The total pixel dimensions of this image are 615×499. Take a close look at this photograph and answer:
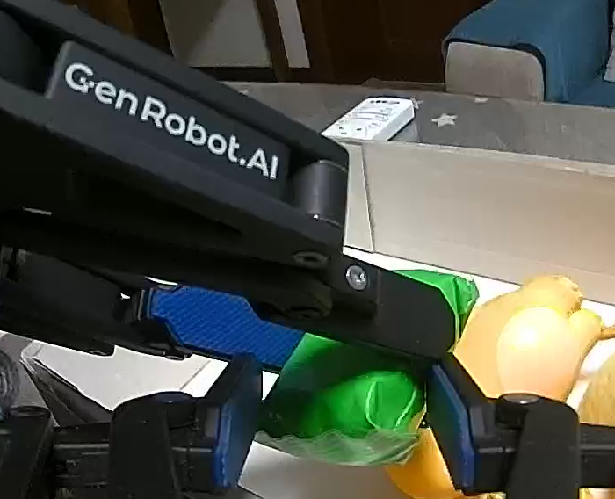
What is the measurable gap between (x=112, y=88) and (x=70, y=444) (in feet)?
0.167

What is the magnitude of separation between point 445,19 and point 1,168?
2314mm

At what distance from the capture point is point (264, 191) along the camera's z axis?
9.4 cm

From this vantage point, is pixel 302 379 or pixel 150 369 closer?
pixel 302 379

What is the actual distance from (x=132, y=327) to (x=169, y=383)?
129 mm

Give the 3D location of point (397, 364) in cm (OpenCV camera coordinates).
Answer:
(1.9, 2.5, 14.0)

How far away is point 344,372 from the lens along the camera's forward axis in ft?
0.462

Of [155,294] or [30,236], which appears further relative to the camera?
[155,294]

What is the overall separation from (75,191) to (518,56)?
1129mm

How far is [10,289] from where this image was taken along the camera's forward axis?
14.5cm

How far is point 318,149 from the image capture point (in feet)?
0.326

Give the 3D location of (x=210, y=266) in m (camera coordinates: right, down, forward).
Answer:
(-0.016, 0.003, 0.110)

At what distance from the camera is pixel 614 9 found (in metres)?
1.307

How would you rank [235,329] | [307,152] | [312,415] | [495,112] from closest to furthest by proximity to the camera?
[307,152], [312,415], [235,329], [495,112]

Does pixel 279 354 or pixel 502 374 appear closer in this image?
pixel 279 354

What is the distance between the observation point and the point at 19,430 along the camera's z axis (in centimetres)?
8.4

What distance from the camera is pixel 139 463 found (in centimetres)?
7.8

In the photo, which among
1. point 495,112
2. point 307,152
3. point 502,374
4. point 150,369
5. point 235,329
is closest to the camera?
point 307,152

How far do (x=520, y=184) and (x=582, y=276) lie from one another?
51 millimetres

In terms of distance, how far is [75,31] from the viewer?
7.6cm

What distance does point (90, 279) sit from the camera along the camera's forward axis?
15.7 centimetres

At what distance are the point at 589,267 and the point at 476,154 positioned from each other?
72mm

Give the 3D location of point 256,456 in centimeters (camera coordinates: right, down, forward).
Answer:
(-2.0, 8.2, 24.9)
